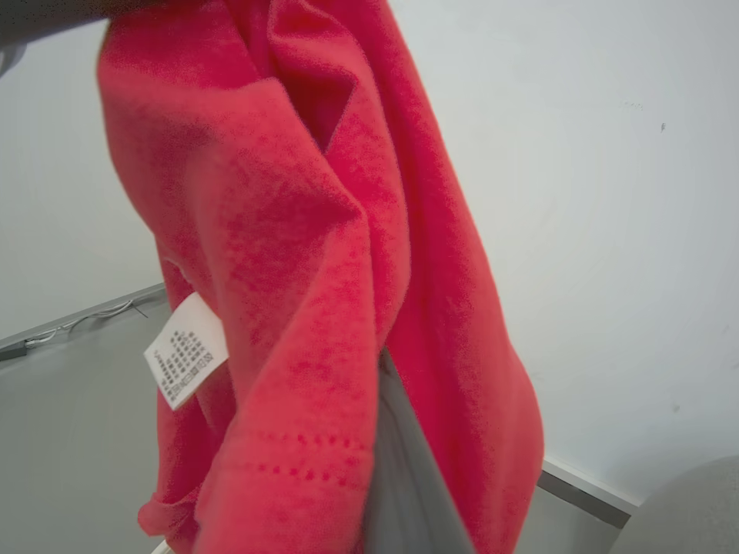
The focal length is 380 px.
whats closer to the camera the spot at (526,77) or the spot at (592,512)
Going with the spot at (526,77).

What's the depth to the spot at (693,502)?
It's 0.343 m away.

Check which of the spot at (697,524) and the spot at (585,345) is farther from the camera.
The farther one is the spot at (585,345).

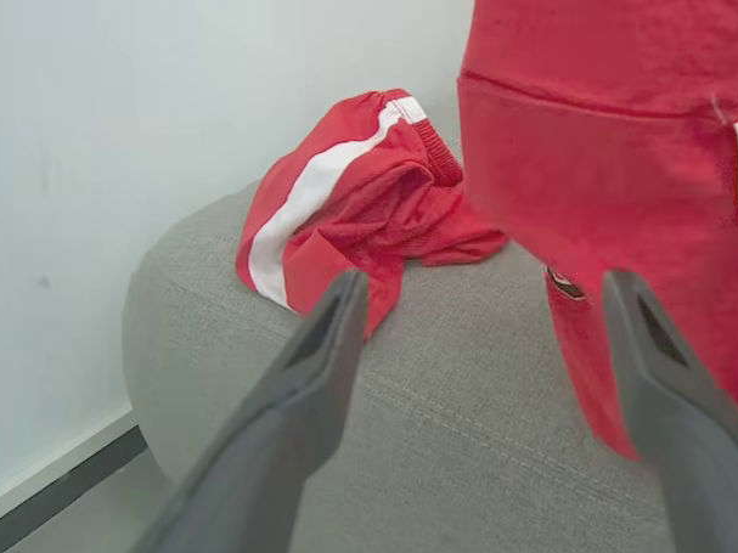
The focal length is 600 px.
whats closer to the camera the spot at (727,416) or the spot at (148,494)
Going with the spot at (727,416).

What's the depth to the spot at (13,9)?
It's 0.515 m away.

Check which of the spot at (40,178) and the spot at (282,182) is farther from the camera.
The farther one is the spot at (40,178).

